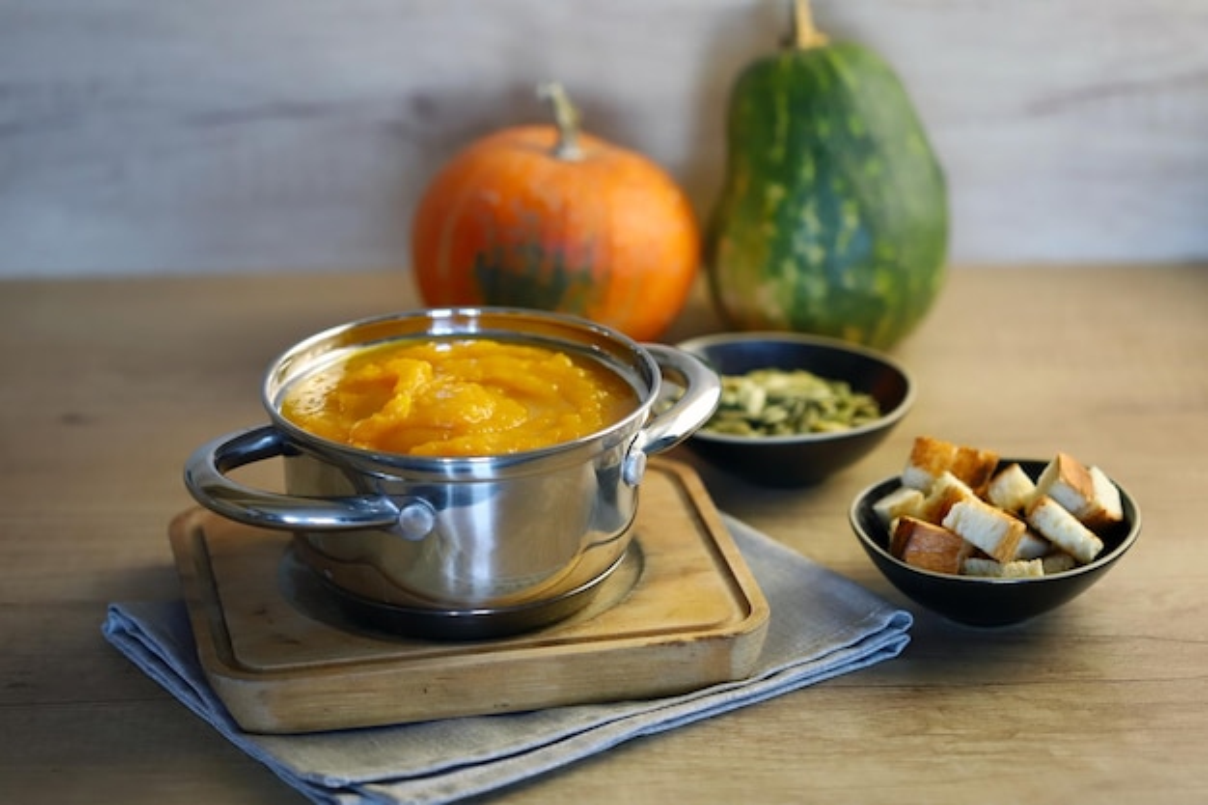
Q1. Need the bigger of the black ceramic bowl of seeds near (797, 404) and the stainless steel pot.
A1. The stainless steel pot.

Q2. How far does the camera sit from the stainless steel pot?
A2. 91.4 centimeters.

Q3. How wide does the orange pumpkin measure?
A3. 15.7 centimeters.

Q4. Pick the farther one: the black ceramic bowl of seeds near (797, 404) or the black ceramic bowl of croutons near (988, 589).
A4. The black ceramic bowl of seeds.

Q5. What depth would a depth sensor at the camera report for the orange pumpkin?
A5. 125.8 centimeters.

